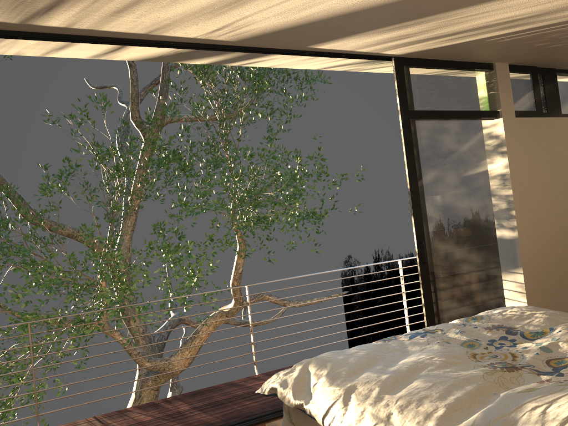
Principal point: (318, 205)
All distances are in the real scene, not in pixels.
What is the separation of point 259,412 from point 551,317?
1.96 metres

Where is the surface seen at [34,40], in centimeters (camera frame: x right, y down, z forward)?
(-164, -96, 284)

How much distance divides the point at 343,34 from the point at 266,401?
8.47 ft

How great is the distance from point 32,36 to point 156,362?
8.50m

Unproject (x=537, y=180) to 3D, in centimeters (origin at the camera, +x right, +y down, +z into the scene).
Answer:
(200, -23, 447)

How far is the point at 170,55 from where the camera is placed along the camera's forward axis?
355 centimetres

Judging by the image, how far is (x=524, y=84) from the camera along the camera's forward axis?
4.55 m

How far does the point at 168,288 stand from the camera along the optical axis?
747 centimetres

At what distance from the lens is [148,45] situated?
3118 mm

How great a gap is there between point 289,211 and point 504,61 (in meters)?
4.68

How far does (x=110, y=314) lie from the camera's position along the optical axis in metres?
6.48

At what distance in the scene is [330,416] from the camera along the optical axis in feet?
6.29

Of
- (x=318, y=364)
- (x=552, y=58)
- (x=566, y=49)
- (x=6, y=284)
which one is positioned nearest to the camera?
(x=318, y=364)

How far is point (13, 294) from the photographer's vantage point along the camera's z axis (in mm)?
5552

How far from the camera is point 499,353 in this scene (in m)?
2.14

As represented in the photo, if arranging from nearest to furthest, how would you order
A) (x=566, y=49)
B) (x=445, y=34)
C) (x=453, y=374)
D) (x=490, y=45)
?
(x=453, y=374)
(x=445, y=34)
(x=490, y=45)
(x=566, y=49)

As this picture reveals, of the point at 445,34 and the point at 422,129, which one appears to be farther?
the point at 422,129

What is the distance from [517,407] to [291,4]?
2.03 meters

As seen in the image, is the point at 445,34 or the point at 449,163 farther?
the point at 449,163

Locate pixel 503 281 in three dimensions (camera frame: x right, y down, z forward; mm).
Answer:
(1598, 653, 4223)

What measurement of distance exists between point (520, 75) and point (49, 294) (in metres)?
5.36

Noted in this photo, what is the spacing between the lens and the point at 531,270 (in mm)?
4342

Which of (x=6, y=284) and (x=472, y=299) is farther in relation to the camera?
(x=6, y=284)
